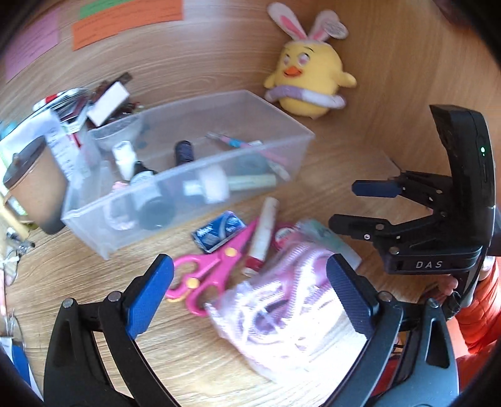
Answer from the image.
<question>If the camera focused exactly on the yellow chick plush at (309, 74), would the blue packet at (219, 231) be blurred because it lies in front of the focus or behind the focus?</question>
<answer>in front of the focus</answer>
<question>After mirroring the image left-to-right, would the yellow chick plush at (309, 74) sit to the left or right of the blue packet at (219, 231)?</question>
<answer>left</answer>
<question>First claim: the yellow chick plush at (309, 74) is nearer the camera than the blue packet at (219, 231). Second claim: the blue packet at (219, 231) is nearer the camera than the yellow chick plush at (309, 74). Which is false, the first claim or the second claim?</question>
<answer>the first claim</answer>
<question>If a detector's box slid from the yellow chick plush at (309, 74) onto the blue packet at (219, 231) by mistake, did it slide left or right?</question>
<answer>left</answer>
